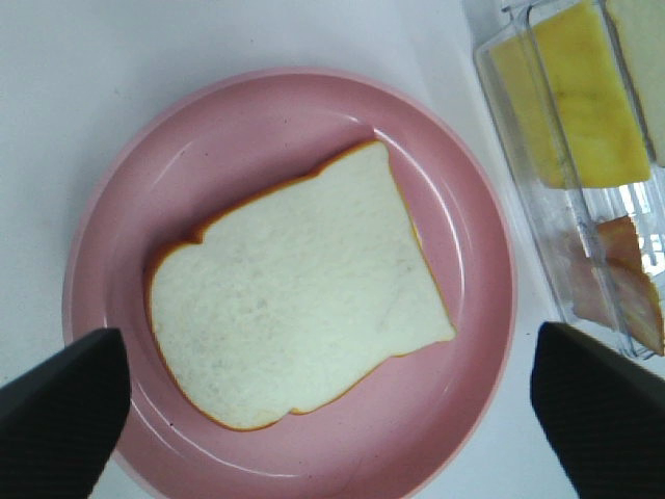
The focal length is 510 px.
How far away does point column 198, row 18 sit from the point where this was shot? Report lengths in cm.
24 cm
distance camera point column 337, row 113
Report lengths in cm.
25 cm
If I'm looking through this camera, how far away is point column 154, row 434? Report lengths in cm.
23 cm
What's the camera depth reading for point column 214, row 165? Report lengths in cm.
24 cm
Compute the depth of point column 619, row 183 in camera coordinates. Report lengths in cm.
23 cm
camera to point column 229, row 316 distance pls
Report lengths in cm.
23 cm
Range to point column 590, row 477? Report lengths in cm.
10 cm
